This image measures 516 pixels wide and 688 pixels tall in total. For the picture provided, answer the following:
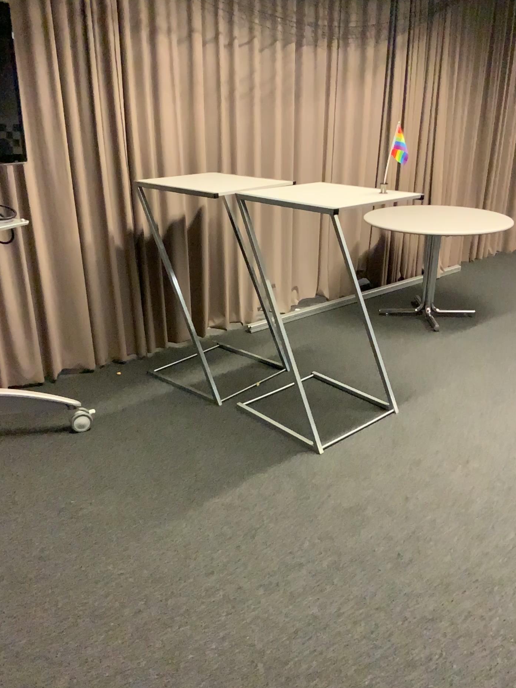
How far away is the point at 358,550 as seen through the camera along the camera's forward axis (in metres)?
2.11

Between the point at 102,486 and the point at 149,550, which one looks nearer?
the point at 149,550

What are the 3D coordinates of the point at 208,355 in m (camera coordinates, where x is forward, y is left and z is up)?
(3.72, 0.31, -0.07)

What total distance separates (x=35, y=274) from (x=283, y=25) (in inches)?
86.3

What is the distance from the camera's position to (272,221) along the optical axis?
4.18 m

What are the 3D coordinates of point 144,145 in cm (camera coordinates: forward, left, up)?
(334, 64, 112)

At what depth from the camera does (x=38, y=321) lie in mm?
3217

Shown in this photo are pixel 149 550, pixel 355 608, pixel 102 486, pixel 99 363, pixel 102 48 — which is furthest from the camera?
pixel 99 363

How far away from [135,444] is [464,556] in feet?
4.85

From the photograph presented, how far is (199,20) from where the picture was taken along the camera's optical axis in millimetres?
3334

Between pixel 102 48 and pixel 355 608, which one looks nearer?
pixel 355 608

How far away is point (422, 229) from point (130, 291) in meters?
1.83

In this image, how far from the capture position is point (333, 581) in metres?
1.97

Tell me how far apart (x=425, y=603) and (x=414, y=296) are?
328cm

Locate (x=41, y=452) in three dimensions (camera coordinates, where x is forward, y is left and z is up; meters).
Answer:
(2.69, 0.98, -0.49)

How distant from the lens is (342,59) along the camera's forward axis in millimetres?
4053

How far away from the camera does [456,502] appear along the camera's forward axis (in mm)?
2347

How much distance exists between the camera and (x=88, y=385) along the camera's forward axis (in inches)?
130

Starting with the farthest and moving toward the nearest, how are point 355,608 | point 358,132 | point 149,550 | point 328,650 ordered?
point 358,132 → point 149,550 → point 355,608 → point 328,650

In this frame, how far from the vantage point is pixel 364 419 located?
295cm

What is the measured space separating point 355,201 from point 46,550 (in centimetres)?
182

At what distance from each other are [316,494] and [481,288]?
3.22 metres

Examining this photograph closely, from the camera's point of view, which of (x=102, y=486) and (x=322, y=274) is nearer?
(x=102, y=486)
